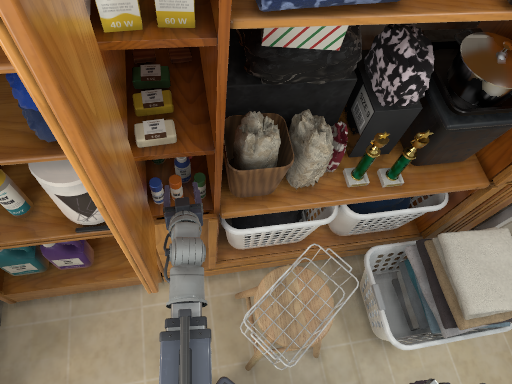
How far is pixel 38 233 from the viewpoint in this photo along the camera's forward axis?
1.165 meters

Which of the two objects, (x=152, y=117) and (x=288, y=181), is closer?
(x=152, y=117)

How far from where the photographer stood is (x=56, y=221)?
118.8 cm

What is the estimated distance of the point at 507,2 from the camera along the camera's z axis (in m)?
0.737

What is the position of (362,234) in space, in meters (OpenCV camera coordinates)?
(0.512, 0.204, 1.865)

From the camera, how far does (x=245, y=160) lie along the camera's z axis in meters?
1.123

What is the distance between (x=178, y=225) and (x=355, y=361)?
4.300 feet

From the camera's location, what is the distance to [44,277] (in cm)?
163.7

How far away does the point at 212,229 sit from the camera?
1.299 meters

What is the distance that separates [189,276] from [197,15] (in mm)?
468

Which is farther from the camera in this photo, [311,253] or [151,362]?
[311,253]

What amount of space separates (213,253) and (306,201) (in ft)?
1.485

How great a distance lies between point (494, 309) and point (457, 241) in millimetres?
255

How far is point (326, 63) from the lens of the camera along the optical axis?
1055 millimetres

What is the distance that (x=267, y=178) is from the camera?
1159 millimetres

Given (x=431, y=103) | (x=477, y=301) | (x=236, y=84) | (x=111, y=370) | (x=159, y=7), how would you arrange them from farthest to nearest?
(x=111, y=370), (x=477, y=301), (x=431, y=103), (x=236, y=84), (x=159, y=7)

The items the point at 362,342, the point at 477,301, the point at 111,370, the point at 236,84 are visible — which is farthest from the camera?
the point at 362,342

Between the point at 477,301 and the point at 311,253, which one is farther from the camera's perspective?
the point at 311,253

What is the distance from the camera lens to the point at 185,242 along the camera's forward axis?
756mm

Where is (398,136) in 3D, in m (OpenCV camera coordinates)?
(0.487, -0.190, 1.328)

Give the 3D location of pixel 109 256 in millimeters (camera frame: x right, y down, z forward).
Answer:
(-644, 284, 1707)

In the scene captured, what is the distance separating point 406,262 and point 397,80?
2.954 feet

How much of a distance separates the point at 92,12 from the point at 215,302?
4.600 feet
